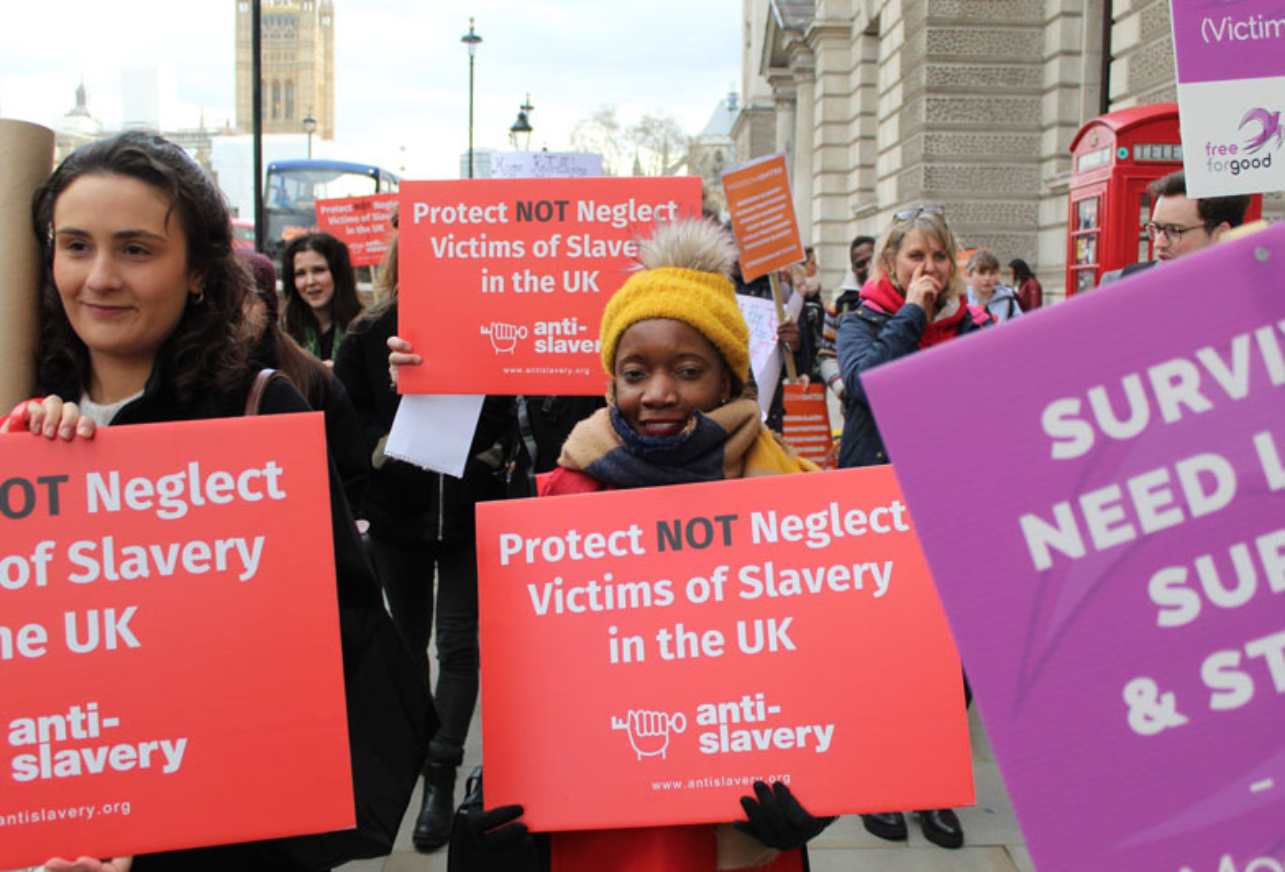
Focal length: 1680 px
The estimated distance from the man wearing glasses at 1184,222 to pixel 237,697 is 2.80 m.
Looking through the camera, the man wearing glasses at 1184,222 is about 4.25 m away.
Comparing how far pixel 699,273 and pixel 237,697 are from the camera, the nearer is pixel 237,697.
The depth gap between pixel 1252,393 and the farther pixel 890,744 is 0.40 m.
